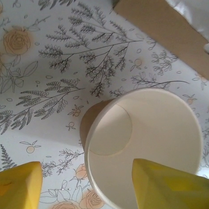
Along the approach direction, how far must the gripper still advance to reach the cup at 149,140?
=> Roughly 77mm ahead of the tips.
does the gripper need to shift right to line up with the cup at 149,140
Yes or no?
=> yes
